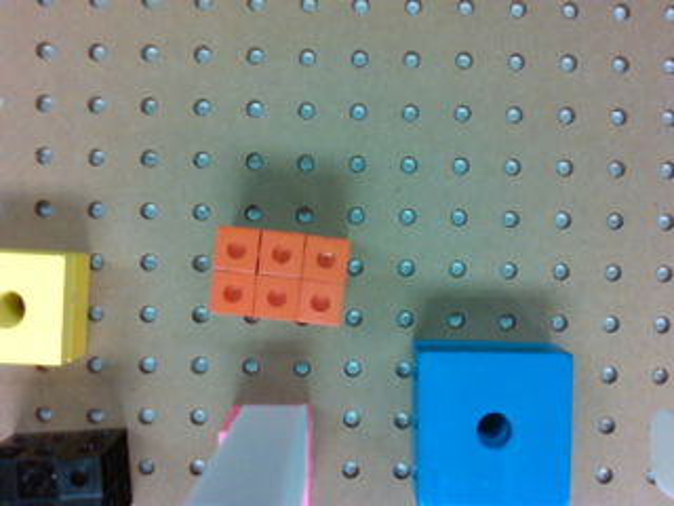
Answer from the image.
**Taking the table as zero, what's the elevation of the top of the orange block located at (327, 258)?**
about 0.04 m

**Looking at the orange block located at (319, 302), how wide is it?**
about 0.02 m

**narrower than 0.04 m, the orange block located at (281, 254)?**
yes

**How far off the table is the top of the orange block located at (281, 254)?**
about 0.04 m

